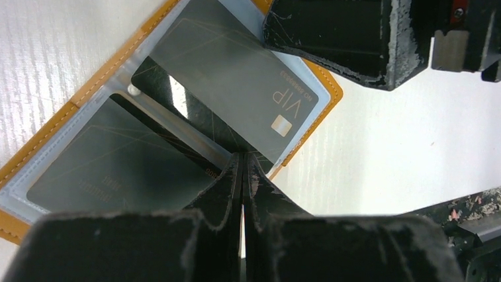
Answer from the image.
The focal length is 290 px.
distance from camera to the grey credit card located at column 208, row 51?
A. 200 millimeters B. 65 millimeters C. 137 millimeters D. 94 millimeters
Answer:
C.
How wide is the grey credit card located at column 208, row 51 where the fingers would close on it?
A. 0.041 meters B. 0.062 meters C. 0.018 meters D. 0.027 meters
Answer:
A.
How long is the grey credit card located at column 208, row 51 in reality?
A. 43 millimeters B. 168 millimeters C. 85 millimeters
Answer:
C.
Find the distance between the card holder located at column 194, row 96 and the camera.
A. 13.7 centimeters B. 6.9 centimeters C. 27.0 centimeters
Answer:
A.
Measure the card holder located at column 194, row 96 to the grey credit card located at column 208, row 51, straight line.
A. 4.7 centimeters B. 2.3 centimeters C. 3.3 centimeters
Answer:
B.
